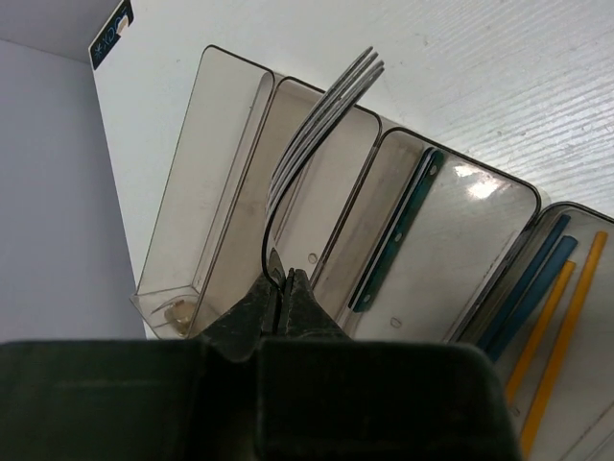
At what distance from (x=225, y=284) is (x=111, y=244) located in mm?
231

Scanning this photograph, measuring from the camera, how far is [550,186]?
0.637 feet

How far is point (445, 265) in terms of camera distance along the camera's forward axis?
0.747 feet

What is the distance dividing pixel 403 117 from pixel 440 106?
2.4cm

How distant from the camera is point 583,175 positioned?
0.608 feet

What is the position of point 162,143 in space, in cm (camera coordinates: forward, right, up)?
(40.8, -14.9, 9.8)

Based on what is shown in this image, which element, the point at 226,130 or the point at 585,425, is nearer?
the point at 585,425

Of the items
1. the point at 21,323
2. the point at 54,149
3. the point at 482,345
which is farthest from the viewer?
the point at 54,149

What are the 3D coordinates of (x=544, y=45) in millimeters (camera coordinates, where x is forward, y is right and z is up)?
(193, 127, 97)

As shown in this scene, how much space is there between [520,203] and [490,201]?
0.01 m

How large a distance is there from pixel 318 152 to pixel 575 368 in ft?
0.67

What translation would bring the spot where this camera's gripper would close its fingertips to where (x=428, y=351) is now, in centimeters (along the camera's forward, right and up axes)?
(-11.6, 1.7, 0.6)

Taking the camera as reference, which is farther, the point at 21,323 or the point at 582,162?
the point at 21,323

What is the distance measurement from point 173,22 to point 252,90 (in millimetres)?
153

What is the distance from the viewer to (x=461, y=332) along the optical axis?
0.730 feet

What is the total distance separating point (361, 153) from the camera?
0.26 m

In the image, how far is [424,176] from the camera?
228 mm

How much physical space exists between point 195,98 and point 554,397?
0.29m

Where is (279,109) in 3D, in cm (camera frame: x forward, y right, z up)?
(30.0, -1.6, 9.9)

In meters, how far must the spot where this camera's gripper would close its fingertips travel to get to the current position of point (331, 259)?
0.13

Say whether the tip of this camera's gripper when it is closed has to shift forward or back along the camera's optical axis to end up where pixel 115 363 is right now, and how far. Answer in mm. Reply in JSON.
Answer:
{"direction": "back", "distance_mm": 116}

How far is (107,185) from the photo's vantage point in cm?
50.7

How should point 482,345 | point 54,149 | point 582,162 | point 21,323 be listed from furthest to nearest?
point 54,149
point 21,323
point 482,345
point 582,162

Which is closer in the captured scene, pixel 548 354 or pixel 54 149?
pixel 548 354

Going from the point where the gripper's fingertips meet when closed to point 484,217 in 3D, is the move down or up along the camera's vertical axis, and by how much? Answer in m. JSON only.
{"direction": "up", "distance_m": 0.026}

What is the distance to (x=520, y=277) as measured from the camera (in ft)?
0.66

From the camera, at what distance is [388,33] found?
245mm
